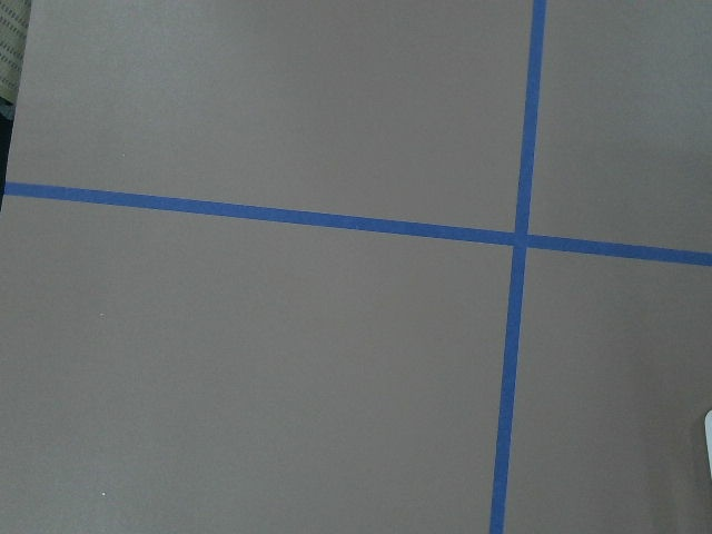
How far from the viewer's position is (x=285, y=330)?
0.381m

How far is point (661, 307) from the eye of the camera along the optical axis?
38.0 cm

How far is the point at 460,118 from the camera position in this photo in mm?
391

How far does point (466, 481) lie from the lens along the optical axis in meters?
0.373

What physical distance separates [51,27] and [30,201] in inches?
5.41

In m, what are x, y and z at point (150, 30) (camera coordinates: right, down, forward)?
(-0.159, -0.185, 0.398)

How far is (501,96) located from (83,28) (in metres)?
0.325

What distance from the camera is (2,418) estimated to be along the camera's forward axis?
37.8 cm

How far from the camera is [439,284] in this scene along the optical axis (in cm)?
38.3

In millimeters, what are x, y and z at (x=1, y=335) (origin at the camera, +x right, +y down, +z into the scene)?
(-263, 48, 382)

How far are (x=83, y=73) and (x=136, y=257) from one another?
0.149 metres

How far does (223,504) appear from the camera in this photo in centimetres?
37.3

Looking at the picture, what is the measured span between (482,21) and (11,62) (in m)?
0.374

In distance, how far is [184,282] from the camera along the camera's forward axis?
15.12 inches

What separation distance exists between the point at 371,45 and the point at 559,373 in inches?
11.15

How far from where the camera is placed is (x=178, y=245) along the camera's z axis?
38.6 centimetres

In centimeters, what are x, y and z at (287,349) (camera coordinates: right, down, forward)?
(-5.1, 5.9, 38.0)

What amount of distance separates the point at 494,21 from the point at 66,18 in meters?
0.331
